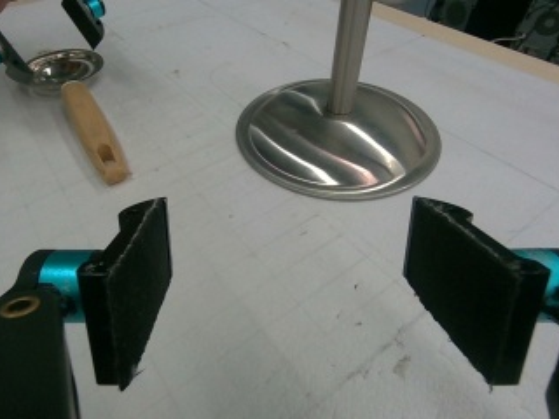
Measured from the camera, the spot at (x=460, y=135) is 11.2 in away.
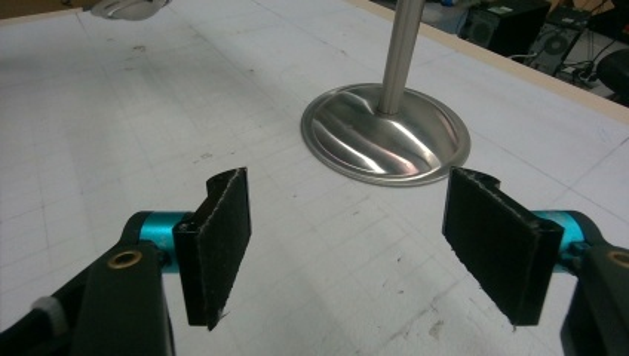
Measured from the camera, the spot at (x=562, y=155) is 10.5 in away.
